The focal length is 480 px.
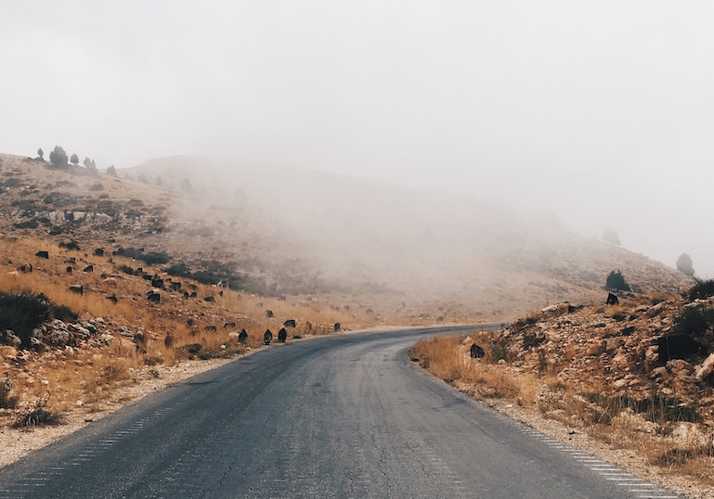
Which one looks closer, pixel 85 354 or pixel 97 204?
pixel 85 354

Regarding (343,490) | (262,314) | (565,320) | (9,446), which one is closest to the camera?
(343,490)

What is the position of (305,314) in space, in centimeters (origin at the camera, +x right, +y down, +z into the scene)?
(-431, 554, 4005)

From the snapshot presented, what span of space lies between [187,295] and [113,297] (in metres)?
8.25

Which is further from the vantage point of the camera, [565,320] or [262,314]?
[262,314]

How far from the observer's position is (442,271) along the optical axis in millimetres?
76346

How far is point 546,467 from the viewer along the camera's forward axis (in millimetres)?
6365

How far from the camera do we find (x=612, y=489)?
5.59 m

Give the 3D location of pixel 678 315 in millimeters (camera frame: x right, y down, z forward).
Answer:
(7836, 1646, 12106)

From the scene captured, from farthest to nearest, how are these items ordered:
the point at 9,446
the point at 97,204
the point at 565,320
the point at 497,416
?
the point at 97,204 > the point at 565,320 > the point at 497,416 > the point at 9,446

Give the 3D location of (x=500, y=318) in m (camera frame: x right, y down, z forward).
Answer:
(15.65, 7.65, 53.21)

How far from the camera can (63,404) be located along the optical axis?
1004 centimetres

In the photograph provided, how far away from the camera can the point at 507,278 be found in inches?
2923

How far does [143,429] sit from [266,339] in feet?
58.3

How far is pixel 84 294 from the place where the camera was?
21328 mm

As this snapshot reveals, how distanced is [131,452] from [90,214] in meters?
66.2

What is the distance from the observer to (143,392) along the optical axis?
11.7 m

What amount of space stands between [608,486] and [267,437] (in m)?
4.81

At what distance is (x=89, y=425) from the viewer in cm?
836

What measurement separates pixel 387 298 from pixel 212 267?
21.7 metres

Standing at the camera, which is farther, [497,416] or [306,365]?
[306,365]

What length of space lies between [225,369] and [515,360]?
10.0 metres

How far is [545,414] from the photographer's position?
9963mm
